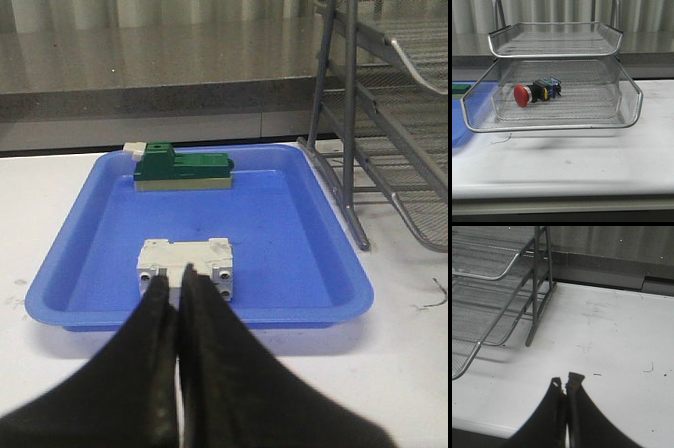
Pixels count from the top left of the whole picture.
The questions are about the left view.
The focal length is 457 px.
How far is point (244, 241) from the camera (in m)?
0.449
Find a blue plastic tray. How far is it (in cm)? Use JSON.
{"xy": [332, 289], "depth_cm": 36.8}
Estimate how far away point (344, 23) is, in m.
0.482
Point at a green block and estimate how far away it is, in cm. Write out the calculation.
Pixel: (183, 171)
Edges: (136, 167), (233, 167)
Size in pixels = 233 - 136 = 97 px
Physical size ≈ 11.8 cm
Distance = focal length × physical size / size in pixels = 457 × 11.8 / 97 = 55.6 cm
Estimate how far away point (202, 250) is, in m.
0.377
